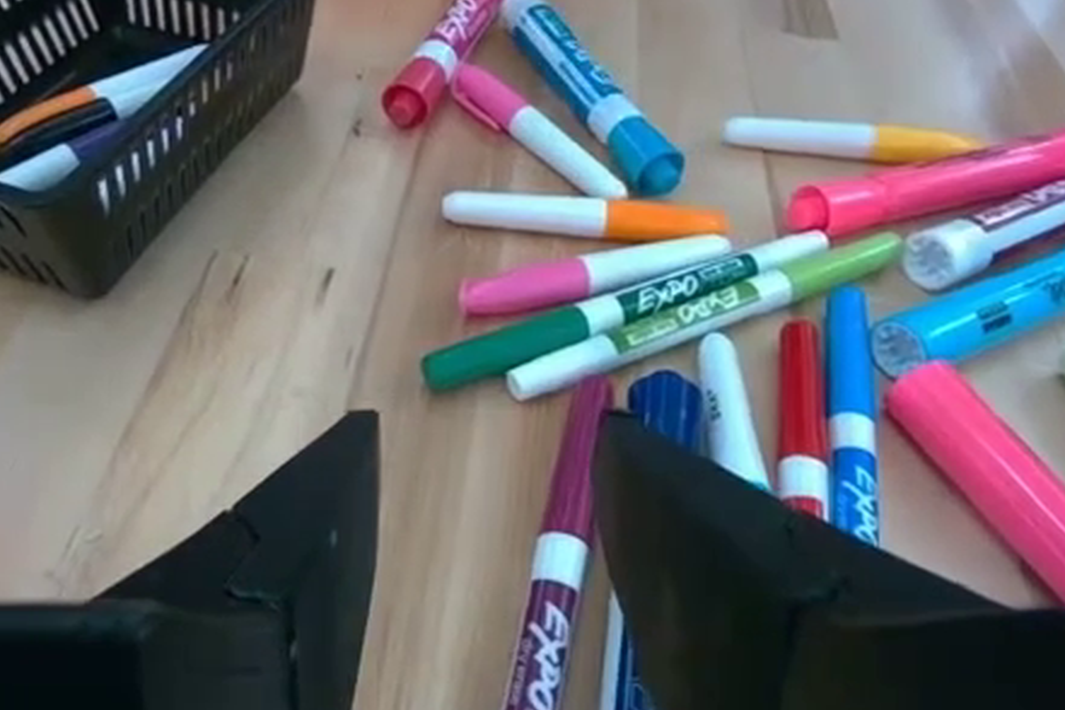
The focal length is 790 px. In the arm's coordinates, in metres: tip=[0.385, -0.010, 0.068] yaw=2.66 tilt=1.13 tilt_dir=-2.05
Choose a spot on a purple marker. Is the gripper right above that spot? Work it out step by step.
Purple marker: pixel (568, 561)
Spot straight below the gripper: (474, 660)
Offset right in the picture ≈ 0.021 m
Offset up in the picture ≈ 0.016 m
Picture right, in the arm's axes = (cos(yaw), sin(yaw)) = (cos(2.66), sin(2.66)) = (-0.886, 0.463)
Picture up, in the arm's axes = (-sin(yaw), cos(yaw)) = (-0.463, -0.886)
Move = offset right × picture right + offset up × picture up = 0.021 × (-0.886, 0.463) + 0.016 × (-0.463, -0.886) = (-0.026, -0.004) m
Goal = tip + move = (0.385, -0.010) + (-0.026, -0.004) = (0.359, -0.014) m
Distance to move = √((-0.026)² + (-0.004)²) = 0.026 m
Lined up (within 0.02 m)? 0.026 ≥ 0.02, so no
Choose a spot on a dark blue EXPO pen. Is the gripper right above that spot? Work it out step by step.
Dark blue EXPO pen: pixel (665, 394)
Spot straight below the gripper: (474, 660)
Offset right in the picture ≈ 0.049 m
Offset up in the picture ≈ 0.058 m
Picture right, in the arm's axes = (cos(yaw), sin(yaw)) = (cos(2.66), sin(2.66)) = (-0.886, 0.463)
Picture up, in the arm's axes = (-sin(yaw), cos(yaw)) = (-0.463, -0.886)
Move = offset right × picture right + offset up × picture up = 0.049 × (-0.886, 0.463) + 0.058 × (-0.463, -0.886) = (-0.070, -0.029) m
Goal = tip + move = (0.385, -0.010) + (-0.070, -0.029) = (0.315, -0.039) m
Distance to move = √((-0.070)² + (-0.029)²) = 0.076 m
Lined up (within 0.02 m)? 0.076 ≥ 0.02, so no
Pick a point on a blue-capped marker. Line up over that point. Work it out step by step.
Blue-capped marker: pixel (648, 160)
Spot straight below the gripper: (474, 660)
Offset right in the picture ≈ 0.063 m
Offset up in the picture ≈ 0.152 m
Picture right, in the arm's axes = (cos(yaw), sin(yaw)) = (cos(2.66), sin(2.66)) = (-0.886, 0.463)
Picture up, in the arm's axes = (-sin(yaw), cos(yaw)) = (-0.463, -0.886)
Move = offset right × picture right + offset up × picture up = 0.063 × (-0.886, 0.463) + 0.152 × (-0.463, -0.886) = (-0.126, -0.106) m
Goal = tip + move = (0.385, -0.010) + (-0.126, -0.106) = (0.259, -0.116) m
Distance to move = √((-0.126)² + (-0.106)²) = 0.165 m
Lined up before moving (within 0.02 m)? 0.165 ≥ 0.02, so no
